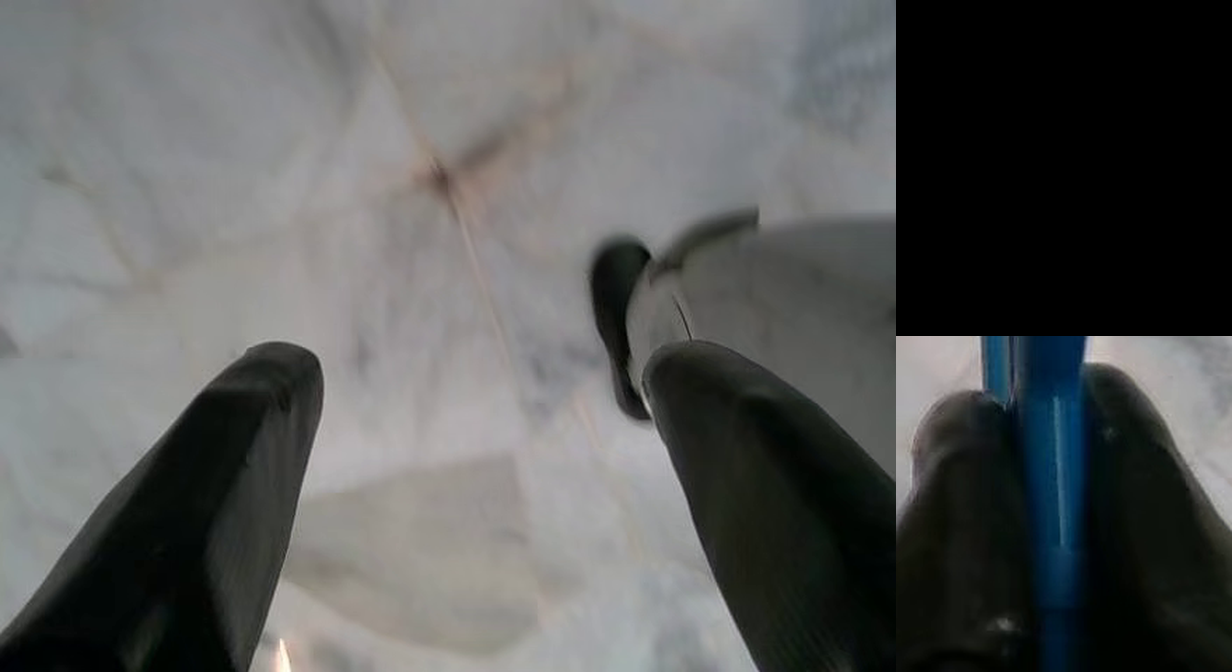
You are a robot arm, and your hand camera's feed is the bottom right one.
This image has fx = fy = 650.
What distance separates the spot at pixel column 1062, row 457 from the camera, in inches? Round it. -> 3 inches
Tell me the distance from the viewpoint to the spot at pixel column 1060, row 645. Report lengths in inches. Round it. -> 3 inches
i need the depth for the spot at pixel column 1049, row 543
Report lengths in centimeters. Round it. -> 7 centimeters
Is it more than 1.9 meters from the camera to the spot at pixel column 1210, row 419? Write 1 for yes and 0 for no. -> 0
